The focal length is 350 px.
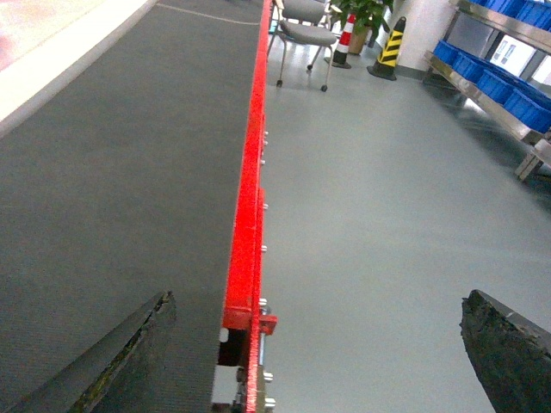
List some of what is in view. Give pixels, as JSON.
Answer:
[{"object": "striped bollard", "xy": [389, 47]}, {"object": "chair", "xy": [306, 26]}]

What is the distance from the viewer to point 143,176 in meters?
0.495

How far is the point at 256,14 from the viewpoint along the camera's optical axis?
56.08 inches

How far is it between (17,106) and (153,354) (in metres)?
0.657

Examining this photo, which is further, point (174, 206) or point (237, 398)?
point (174, 206)

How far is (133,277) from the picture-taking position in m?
0.364

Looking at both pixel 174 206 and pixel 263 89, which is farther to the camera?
pixel 263 89

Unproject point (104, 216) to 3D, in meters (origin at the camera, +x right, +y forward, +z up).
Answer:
(-0.216, 0.421, -0.003)

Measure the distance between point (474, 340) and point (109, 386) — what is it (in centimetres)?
8.9

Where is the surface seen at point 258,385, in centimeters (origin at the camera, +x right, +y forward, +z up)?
(-2.0, 30.9, -15.5)

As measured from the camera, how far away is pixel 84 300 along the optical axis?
333 millimetres

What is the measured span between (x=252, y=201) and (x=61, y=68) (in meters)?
0.529

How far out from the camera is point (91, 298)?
0.337m

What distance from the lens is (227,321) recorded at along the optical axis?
355 mm

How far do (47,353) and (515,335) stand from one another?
343mm

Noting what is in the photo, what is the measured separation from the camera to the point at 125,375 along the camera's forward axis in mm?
75

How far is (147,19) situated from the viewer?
3.459 feet

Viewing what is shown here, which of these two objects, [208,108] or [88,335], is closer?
[88,335]
